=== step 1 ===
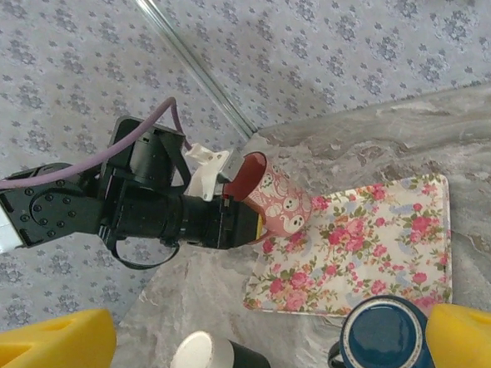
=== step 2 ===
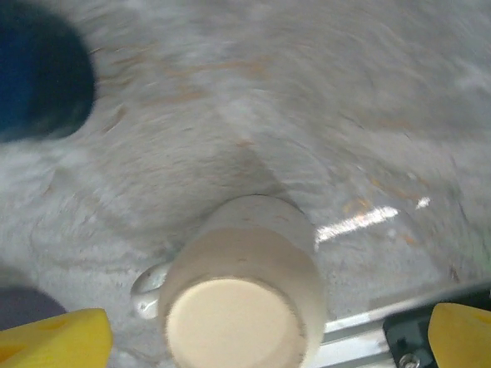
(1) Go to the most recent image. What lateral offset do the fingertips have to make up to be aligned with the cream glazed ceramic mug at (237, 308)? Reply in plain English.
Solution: Probably 1.4 cm to the left.
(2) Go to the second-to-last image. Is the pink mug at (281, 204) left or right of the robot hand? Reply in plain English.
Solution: My answer: right.
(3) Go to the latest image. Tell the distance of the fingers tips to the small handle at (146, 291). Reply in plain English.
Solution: Something like 13.5 cm.
